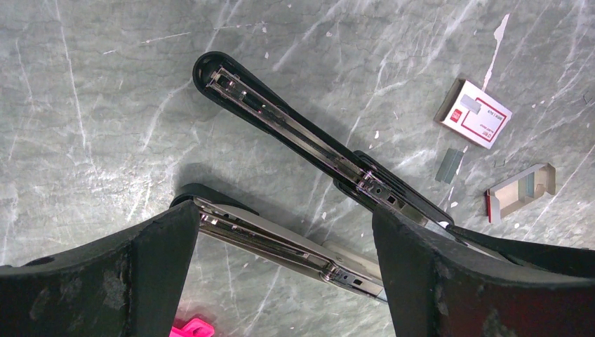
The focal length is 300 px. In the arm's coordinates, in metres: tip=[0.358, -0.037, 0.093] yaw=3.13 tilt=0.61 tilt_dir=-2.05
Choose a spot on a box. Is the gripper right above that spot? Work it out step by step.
Box: at (471, 114)
Where the gripper would land: (254, 154)
Error right in the image ≈ 0.188 m
Error up in the image ≈ 0.025 m
Image right, in the arm's axes = (cos(yaw), sin(yaw)) = (cos(3.13), sin(3.13)) = (-1.000, 0.012)
Image up, in the arm's axes = (-sin(yaw), cos(yaw)) = (-0.012, -1.000)
Move = error right × image right + error up × image up = 0.188 × (-1.000, 0.012) + 0.025 × (-0.012, -1.000) = (-0.188, -0.023) m
Goal = tip + move = (0.358, -0.037) + (-0.188, -0.023) = (0.170, -0.060) m
Distance to move = √((-0.188)² + (-0.023)²) = 0.189 m
Lined up (within 0.02 m)? 0.189 ≥ 0.02, so no
